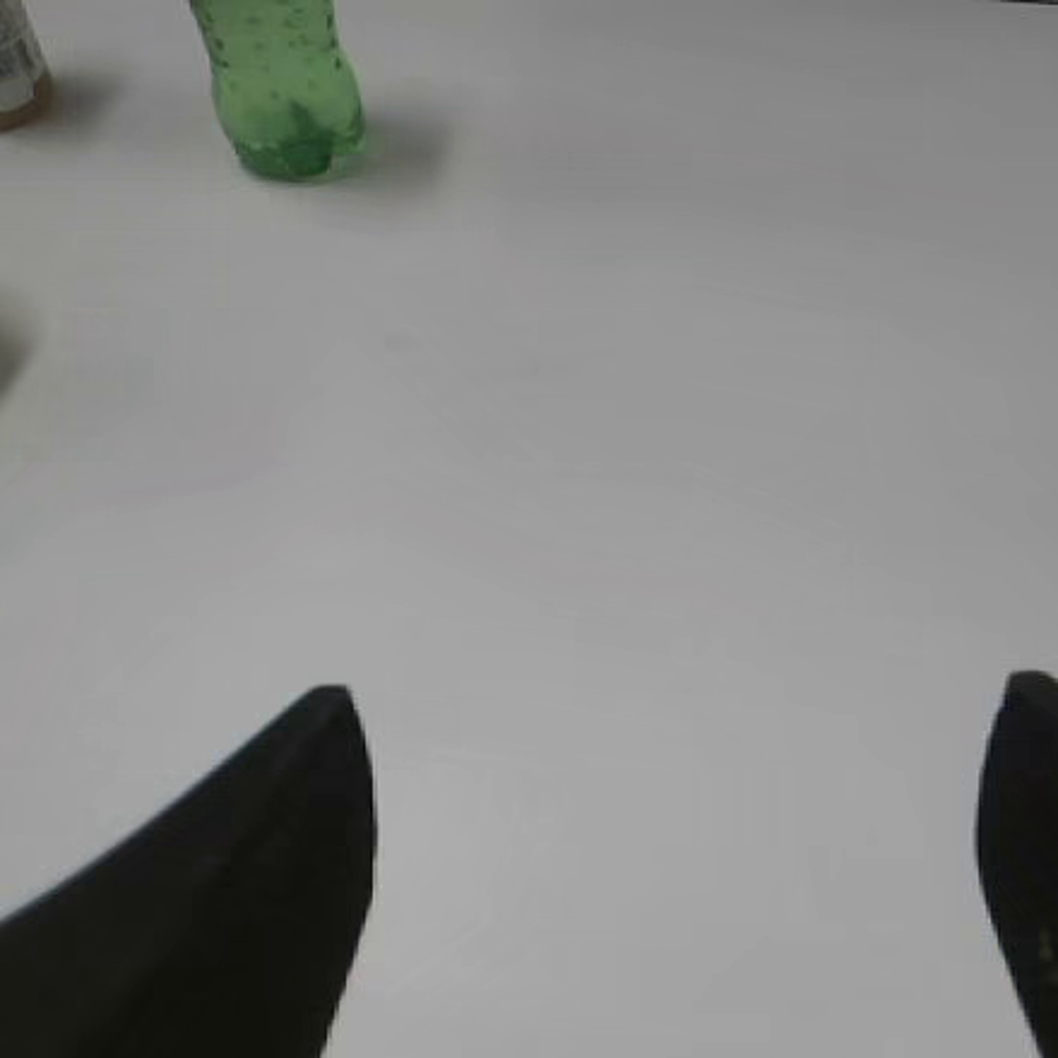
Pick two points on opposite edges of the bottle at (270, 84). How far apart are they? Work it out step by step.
True size ≈ 5.5 cm
Endpoints: (215, 98), (348, 66)
Size in pixels = √((348 − 215)² + (98 − 66)²) = 137 px
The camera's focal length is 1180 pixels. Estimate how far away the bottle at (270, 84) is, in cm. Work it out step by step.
Distance from the camera = focal length × true size / size in pixels = 1180 × 5.5 / 137 = 47.4 cm
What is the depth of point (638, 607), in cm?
39.0
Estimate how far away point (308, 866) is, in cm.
10.1
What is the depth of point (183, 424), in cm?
42.7
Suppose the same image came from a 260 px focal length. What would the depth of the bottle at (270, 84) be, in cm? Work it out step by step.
Distance from the camera = focal length × true size / size in pixels = 260 × 5.5 / 137 = 10.4 cm
